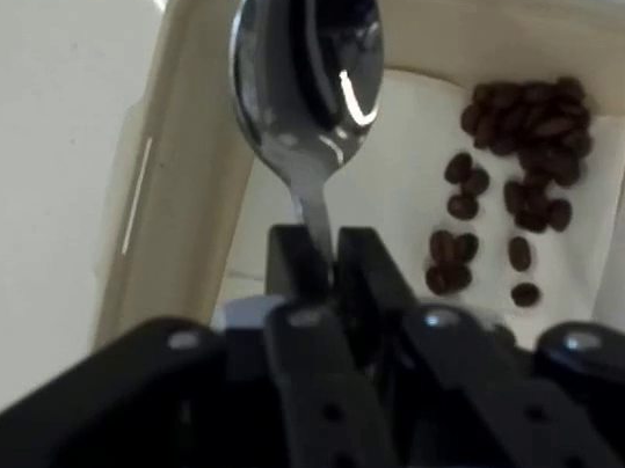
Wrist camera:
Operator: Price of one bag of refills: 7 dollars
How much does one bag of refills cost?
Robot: One bag of refills costs 7 dollars.
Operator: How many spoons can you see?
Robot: You can see one spoon.
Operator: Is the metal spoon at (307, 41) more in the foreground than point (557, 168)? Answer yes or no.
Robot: Yes.
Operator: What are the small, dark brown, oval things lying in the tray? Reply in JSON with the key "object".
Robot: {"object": "coffee beans"}
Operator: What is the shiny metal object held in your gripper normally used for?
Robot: It is normally used for scooping, stirring or eating food.
